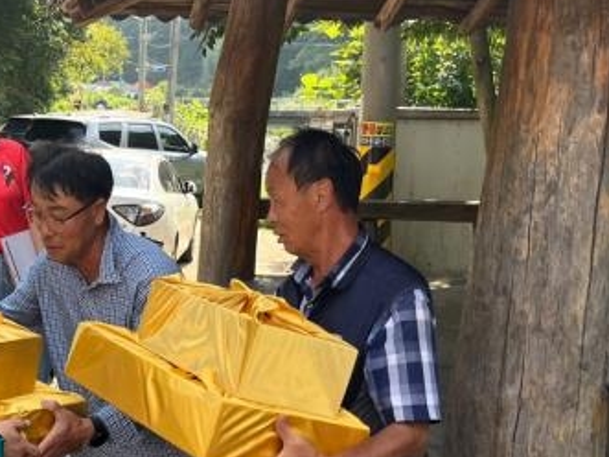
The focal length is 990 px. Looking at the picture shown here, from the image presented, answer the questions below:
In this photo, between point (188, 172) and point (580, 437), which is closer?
point (580, 437)

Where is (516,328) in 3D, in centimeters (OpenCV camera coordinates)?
(54, 26, 267)

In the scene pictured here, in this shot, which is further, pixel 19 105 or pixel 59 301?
pixel 19 105

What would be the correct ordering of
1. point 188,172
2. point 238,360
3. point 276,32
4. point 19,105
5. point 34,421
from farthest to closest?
point 19,105, point 188,172, point 276,32, point 34,421, point 238,360

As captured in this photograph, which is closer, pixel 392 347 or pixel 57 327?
pixel 392 347

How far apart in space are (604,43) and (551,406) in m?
0.91

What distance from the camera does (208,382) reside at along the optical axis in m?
2.01

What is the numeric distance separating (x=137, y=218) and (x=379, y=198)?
2.80m

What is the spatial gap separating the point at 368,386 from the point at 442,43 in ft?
38.7

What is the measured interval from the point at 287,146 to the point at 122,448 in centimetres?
96

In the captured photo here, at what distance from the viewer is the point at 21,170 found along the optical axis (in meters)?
4.35

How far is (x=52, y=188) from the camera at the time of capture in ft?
8.04

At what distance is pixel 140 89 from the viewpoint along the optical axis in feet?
125

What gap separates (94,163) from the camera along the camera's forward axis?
2.50 metres

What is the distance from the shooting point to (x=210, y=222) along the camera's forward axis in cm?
539

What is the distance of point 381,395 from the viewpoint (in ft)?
7.00

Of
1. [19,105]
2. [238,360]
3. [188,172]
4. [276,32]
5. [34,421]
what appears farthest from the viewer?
[19,105]

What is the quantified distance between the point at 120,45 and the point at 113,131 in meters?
17.8

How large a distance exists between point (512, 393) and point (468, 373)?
16 cm

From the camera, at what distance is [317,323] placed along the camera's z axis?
229 cm

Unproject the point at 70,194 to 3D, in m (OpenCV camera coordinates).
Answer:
(-0.59, -0.09, 2.46)

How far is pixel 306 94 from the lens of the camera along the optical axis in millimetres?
17760

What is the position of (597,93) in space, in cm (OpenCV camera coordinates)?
(70, -33, 258)
